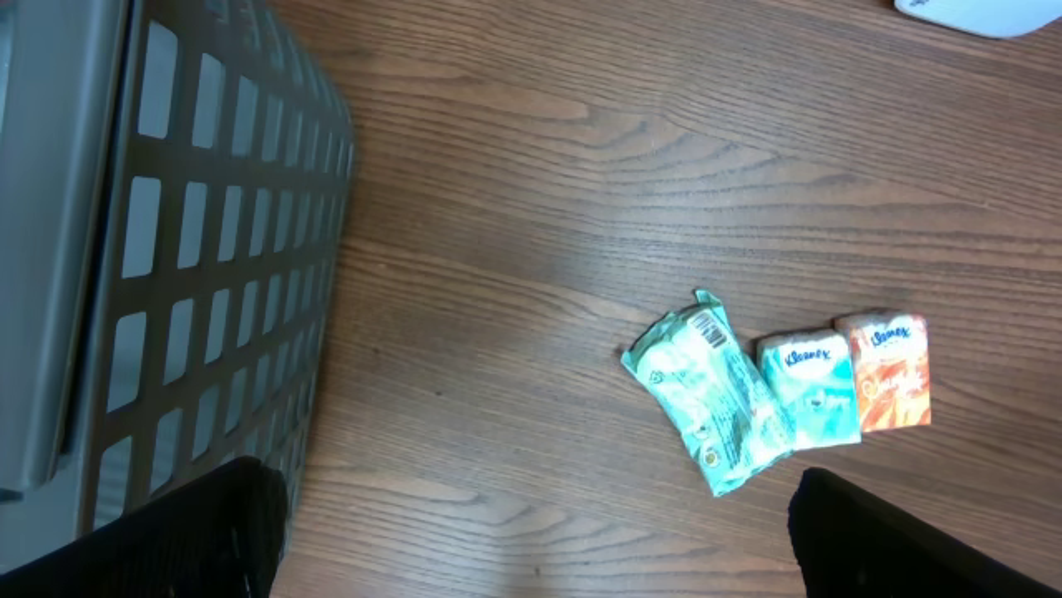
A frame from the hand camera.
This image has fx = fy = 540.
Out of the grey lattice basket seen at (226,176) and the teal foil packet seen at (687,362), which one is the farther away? The more distant is the teal foil packet.
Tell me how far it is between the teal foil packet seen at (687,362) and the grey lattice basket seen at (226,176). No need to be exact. Somewhere around 11in.
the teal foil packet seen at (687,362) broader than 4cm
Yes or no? yes
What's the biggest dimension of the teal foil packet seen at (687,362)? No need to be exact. 5in.
